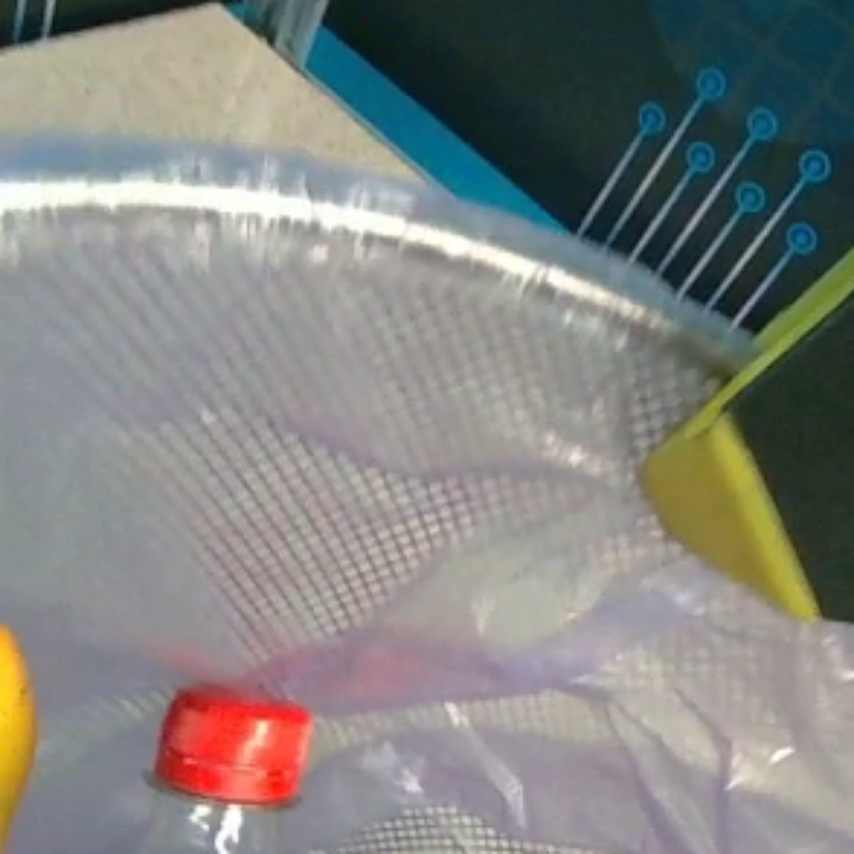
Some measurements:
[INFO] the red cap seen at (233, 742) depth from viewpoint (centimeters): 22
